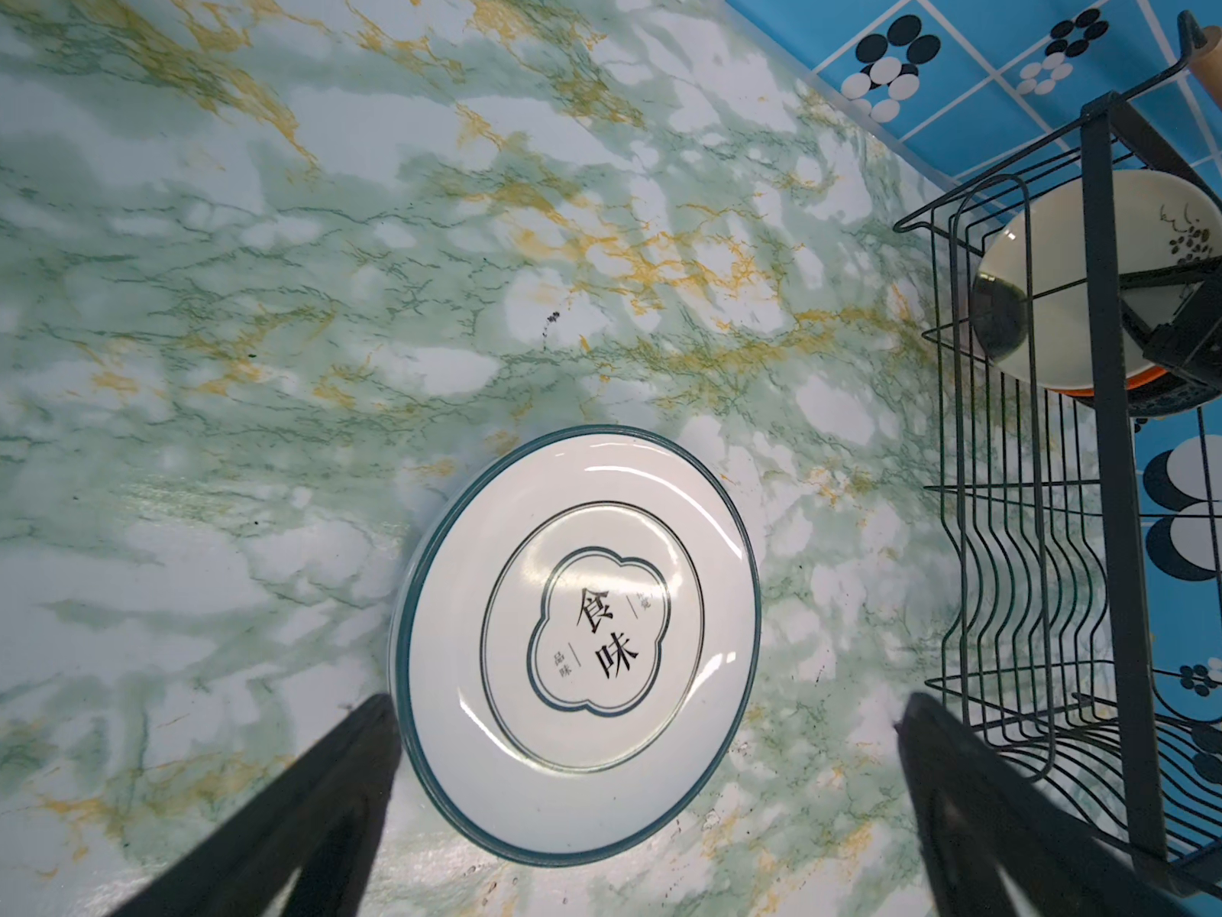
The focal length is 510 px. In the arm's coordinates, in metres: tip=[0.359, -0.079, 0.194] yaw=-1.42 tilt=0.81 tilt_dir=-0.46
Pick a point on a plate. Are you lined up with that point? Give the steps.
Plate: pixel (577, 628)
Spot straight below the gripper: (463, 610)
Error right in the image ≈ 0.054 m
Error up in the image ≈ -0.013 m
Image right, in the arm's axes = (cos(yaw), sin(yaw)) = (cos(-1.42), sin(-1.42)) = (0.150, -0.989)
Image up, in the arm's axes = (-sin(yaw), cos(yaw)) = (0.989, 0.150)
Move = error right × image right + error up × image up = 0.054 × (0.150, -0.989) + (-0.013) × (0.989, 0.150) = (-0.005, -0.055) m
Target = tip + move = (0.359, -0.079) + (-0.005, -0.055) = (0.354, -0.134) m
Length of the move = √((-0.005)² + (-0.055)²) = 0.055 m
Lined up (within 0.02 m)? 0.055 ≥ 0.02, so no
